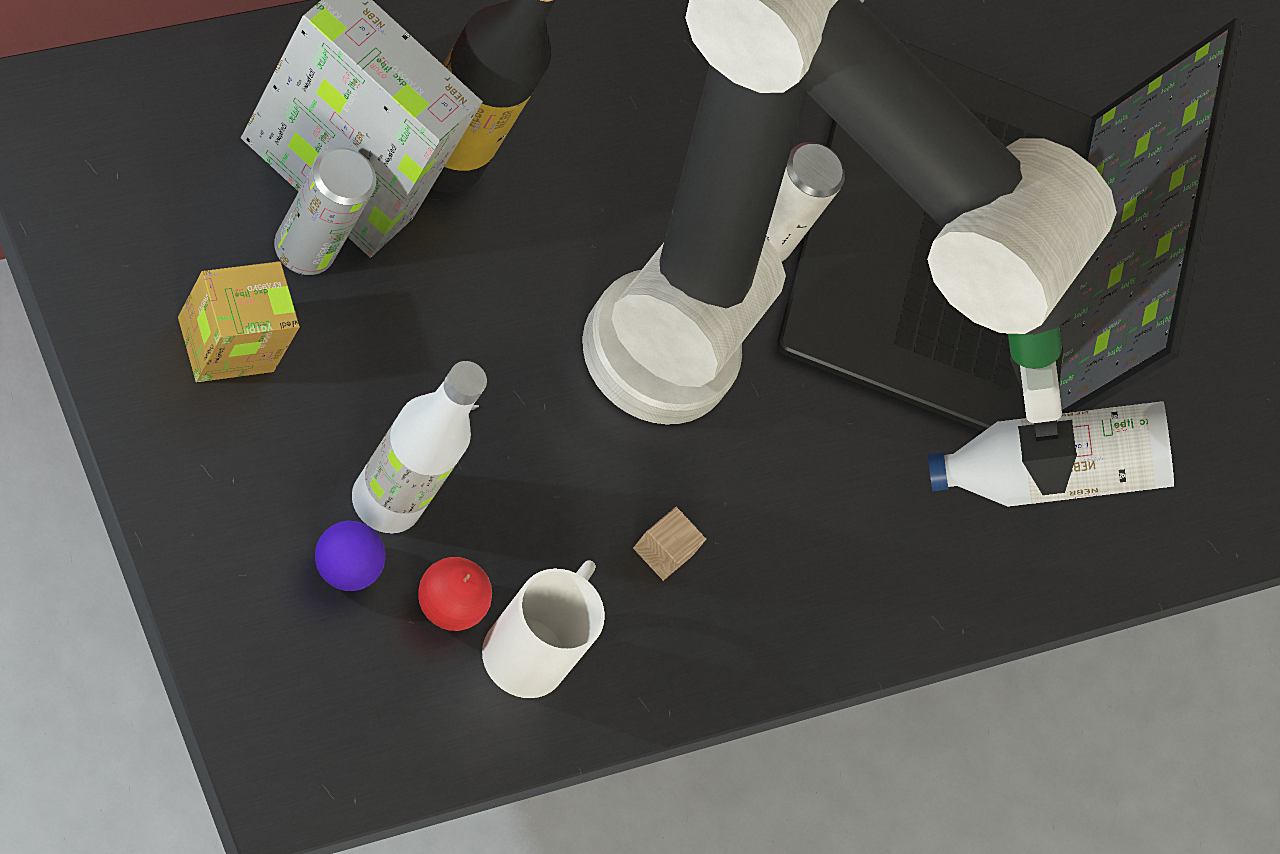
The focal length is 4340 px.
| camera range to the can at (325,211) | 3.52 m |
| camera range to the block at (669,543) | 3.58 m |
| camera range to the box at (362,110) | 3.52 m |
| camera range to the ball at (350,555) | 3.46 m |
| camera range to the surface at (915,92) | 3.25 m |
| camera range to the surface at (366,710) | 3.47 m |
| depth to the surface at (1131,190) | 3.80 m |
